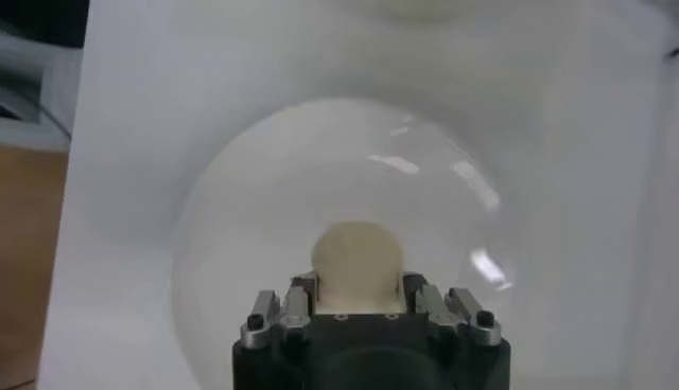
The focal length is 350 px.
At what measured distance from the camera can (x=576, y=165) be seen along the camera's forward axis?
37.4 centimetres

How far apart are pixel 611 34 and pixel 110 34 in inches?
19.41

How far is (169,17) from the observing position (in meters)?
0.298

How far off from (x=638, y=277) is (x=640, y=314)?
4.2cm

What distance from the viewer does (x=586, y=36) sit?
372 millimetres

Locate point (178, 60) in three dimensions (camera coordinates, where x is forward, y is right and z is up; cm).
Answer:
(30.0, -14.1, 11.8)

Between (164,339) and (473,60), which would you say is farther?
(473,60)

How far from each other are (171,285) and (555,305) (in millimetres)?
383

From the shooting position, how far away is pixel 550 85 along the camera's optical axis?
0.365 meters

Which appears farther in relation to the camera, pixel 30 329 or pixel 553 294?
pixel 30 329

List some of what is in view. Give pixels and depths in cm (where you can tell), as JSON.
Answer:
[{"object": "plate", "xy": [244, 213], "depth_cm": 30.7}, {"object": "bun", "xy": [358, 260]}]

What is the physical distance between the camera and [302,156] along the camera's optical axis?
1.032 feet

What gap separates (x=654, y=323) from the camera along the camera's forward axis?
0.388 meters

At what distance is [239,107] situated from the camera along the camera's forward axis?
31.0 cm

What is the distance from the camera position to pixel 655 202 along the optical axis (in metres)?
0.392

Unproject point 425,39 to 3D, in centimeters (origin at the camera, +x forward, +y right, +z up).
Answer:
(34.0, 8.0, 15.5)

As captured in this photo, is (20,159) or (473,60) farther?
(20,159)
